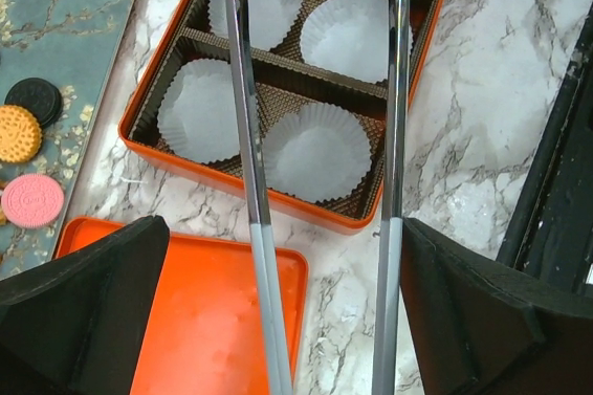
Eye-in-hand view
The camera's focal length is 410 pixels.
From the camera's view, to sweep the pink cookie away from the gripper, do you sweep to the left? yes
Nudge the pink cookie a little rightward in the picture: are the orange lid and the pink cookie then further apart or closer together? closer together
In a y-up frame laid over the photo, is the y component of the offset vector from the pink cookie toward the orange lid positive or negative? negative
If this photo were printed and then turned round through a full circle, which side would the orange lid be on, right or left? left
